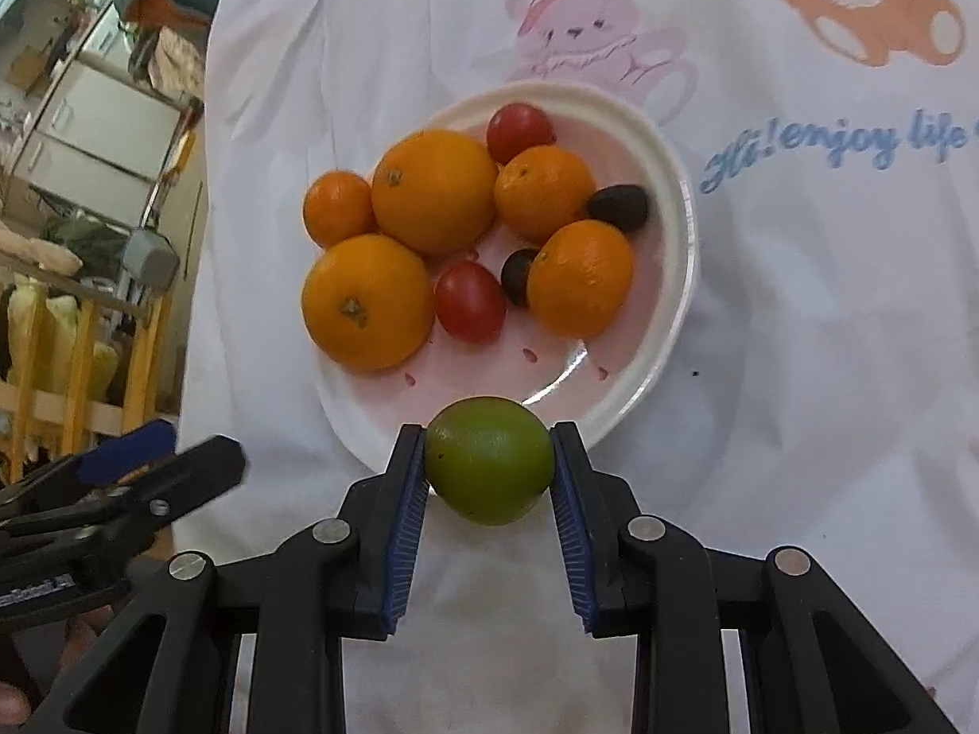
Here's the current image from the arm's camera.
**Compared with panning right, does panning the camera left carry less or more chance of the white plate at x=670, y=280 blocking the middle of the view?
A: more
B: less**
B

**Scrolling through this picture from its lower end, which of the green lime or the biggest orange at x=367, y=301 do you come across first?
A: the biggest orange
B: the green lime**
B

